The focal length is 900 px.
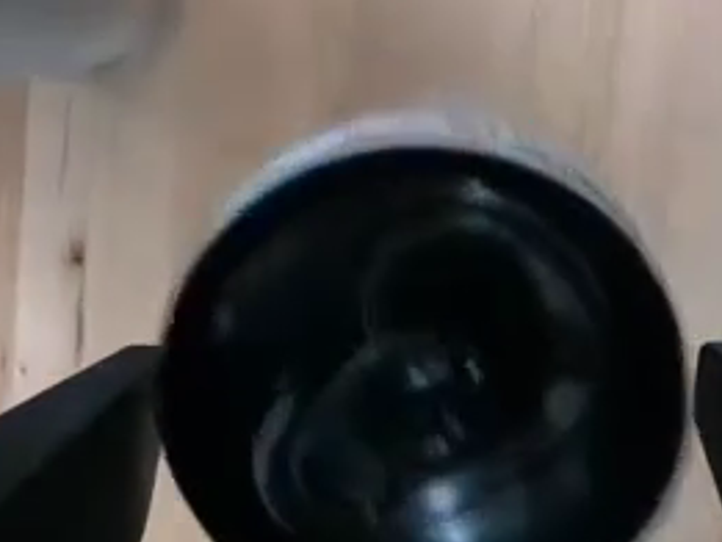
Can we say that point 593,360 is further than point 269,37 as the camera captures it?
No

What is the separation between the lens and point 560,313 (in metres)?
0.10

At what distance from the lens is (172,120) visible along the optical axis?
0.24m

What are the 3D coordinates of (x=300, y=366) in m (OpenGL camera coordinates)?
(-0.007, -0.010, -0.098)

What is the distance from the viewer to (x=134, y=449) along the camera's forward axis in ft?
0.31

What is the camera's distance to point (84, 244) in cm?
25.4

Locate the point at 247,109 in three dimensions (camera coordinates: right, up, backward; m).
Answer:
(-0.030, 0.044, -0.239)

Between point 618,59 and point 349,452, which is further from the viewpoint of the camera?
point 618,59

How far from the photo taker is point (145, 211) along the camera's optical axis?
24.9 centimetres

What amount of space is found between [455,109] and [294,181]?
0.15 m

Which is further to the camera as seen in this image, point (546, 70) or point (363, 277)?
point (546, 70)

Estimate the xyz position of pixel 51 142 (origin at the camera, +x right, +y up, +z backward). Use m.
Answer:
(-0.086, 0.036, -0.247)

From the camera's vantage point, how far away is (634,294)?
95 mm

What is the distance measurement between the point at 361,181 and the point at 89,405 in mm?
35

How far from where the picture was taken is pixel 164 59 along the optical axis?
238 mm

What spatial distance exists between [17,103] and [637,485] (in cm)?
20.5

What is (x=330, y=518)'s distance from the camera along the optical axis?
0.325 ft

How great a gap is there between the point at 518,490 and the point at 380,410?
0.057 feet

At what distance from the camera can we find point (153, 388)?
0.10m

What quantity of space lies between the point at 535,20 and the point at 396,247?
0.15 metres
